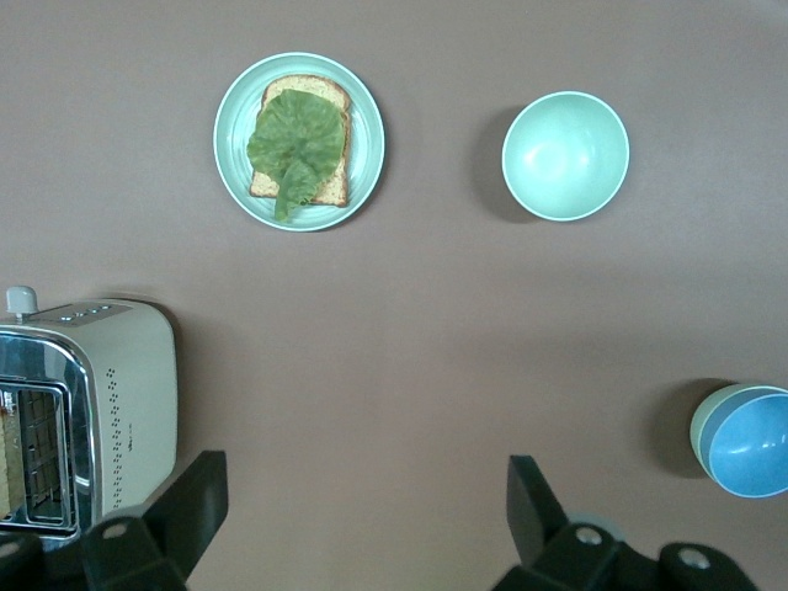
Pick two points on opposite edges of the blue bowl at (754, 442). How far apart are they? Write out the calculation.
Physical size ≈ 13.0 cm
Edge pixels: (738, 384), (738, 495)
Size in the image = 495 − 384 = 111 px
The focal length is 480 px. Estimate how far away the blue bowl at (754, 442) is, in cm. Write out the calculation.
Depth = focal length × physical size / size in the image = 480 × 13.0 / 111 = 56.2 cm
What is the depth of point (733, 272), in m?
0.57
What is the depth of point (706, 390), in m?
0.60
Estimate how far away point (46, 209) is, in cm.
59.9
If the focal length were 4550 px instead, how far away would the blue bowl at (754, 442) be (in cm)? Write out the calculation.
Depth = focal length × physical size / size in the image = 4550 × 13.0 / 111 = 532.9 cm
